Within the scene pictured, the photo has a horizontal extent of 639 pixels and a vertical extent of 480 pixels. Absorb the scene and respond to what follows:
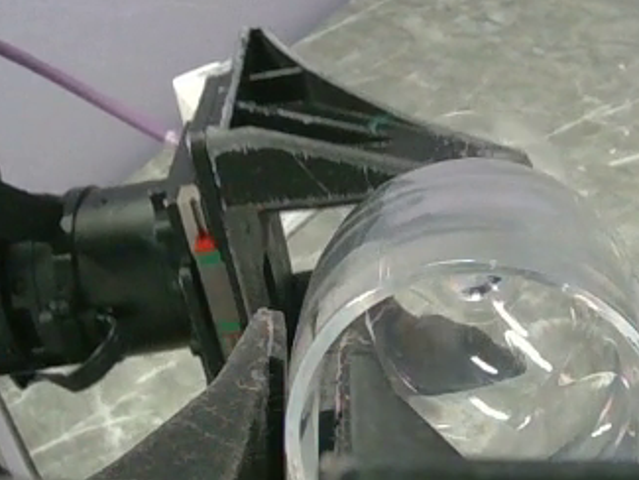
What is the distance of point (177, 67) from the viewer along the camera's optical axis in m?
0.679

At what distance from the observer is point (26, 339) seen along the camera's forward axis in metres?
0.253

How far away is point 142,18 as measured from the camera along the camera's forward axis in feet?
2.121

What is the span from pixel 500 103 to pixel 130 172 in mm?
305

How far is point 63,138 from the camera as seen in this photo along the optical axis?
2.145 ft

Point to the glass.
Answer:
[486, 303]

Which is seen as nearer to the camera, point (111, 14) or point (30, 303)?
point (30, 303)

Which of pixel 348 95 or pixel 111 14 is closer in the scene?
pixel 348 95

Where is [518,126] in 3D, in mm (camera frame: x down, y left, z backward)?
(-72, -126, -535)

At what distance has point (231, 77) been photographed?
0.823ft

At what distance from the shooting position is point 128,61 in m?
0.656

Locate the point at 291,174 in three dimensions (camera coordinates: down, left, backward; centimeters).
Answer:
(-1.6, 0.7, -21.3)

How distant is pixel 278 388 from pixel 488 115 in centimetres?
47.1

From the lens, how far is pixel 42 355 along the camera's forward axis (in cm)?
25.5

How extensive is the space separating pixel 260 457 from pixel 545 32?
549 millimetres

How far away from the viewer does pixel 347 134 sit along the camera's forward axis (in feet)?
0.778

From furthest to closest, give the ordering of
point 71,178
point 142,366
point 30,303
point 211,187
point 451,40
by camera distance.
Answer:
1. point 71,178
2. point 451,40
3. point 142,366
4. point 30,303
5. point 211,187

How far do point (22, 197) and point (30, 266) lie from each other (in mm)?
20
